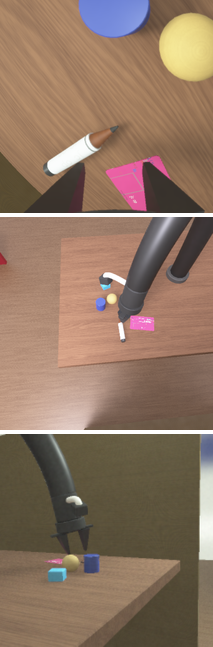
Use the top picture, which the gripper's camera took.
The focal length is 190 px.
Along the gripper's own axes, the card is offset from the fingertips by 1.9 cm right, 4.1 cm down and 2.5 cm forward.
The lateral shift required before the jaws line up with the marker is 2.9 cm left.
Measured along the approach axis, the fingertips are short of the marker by 2.1 cm.
